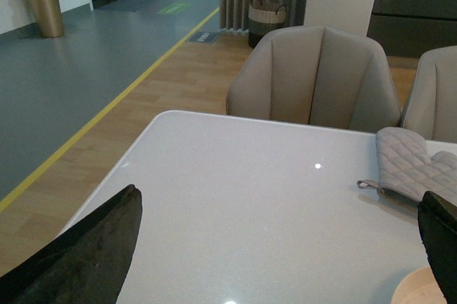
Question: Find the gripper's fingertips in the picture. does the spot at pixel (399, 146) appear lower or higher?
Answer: higher

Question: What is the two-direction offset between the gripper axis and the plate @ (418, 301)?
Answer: 21.0 cm right, 33.6 cm down

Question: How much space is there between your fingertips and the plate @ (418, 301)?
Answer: 43.5 cm

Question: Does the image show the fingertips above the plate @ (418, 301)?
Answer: yes

